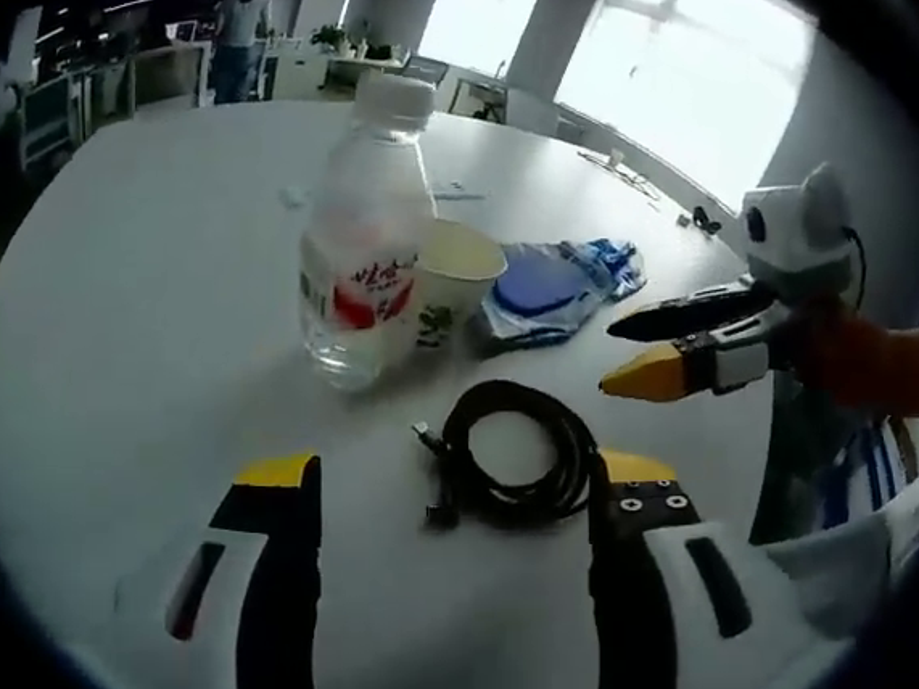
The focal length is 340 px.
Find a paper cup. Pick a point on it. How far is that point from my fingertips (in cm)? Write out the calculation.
Where the fingertips would meet: pixel (448, 439), depth ≈ 12.4 cm
Paper cup: pixel (462, 263), depth ≈ 23.7 cm
Ahead = object depth − fingertip depth = 23.7 − 12.4 = 11.3 cm
Right of the fingertips ≈ 0.8 cm
Down from the fingertips ≈ -8.3 cm
Straight-line distance = √(ahead² + right² + down²) = √(11.3² + 0.8² + (-8.3)²) = 14.0 cm
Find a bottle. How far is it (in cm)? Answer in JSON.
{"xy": [372, 214], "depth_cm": 12.6}
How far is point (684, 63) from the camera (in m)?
1.480
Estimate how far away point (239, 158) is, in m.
0.387
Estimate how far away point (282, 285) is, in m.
0.248
